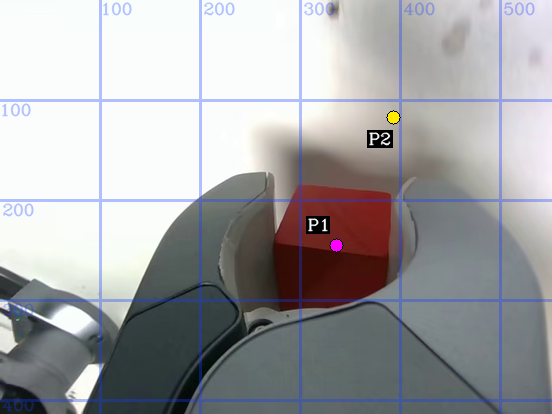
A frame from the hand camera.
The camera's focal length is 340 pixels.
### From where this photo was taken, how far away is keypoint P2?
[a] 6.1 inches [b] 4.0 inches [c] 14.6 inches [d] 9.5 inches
a

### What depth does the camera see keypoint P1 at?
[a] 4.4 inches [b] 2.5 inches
a

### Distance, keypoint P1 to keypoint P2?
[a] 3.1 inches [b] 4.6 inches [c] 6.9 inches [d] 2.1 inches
a

